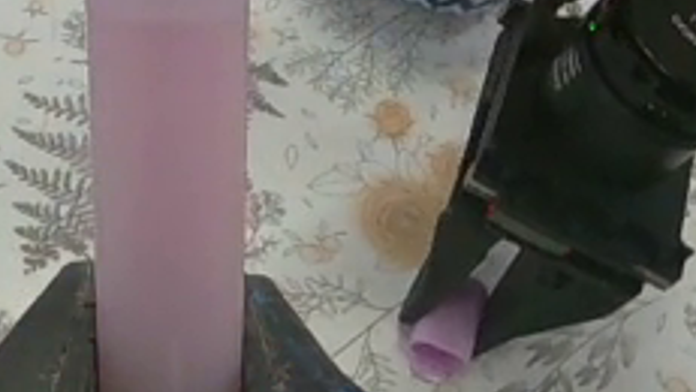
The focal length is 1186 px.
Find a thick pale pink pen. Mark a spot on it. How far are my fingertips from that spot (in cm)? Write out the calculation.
Where the fingertips would meet: pixel (170, 299), depth ≈ 14.9 cm
Thick pale pink pen: pixel (167, 146), depth ≈ 10.5 cm
Forward = object depth - fingertip depth = 10.5 - 14.9 = -4.4 cm
Right of the fingertips ≈ 0.0 cm
Down from the fingertips ≈ -1.9 cm
Distance = √(forward² + right² + down²) = √((-4.4)² + 0.0² + (-1.9)²) = 4.8 cm
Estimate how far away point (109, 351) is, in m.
0.115
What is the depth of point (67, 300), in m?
0.128
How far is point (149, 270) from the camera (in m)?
0.110
